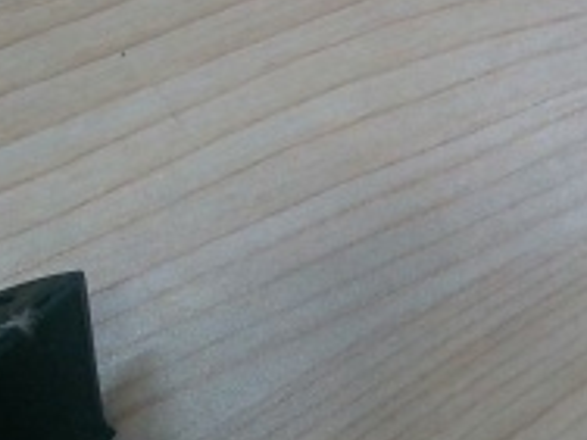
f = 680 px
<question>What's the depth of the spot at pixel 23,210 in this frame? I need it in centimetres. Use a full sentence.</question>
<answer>From the viewpoint of this photo, the spot at pixel 23,210 is 11.9 cm away.</answer>
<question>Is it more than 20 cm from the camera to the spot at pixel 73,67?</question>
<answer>No</answer>
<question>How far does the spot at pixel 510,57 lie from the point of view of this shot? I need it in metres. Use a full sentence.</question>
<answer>From the viewpoint of this photo, the spot at pixel 510,57 is 0.126 m away.</answer>
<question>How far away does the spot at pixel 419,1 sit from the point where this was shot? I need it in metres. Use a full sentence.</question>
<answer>The range from the camera to the spot at pixel 419,1 is 0.134 m.</answer>
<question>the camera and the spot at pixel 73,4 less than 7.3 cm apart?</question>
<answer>No</answer>
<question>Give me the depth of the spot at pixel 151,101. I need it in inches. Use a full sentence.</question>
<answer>The spot at pixel 151,101 has a depth from the camera of 5.0 in.</answer>
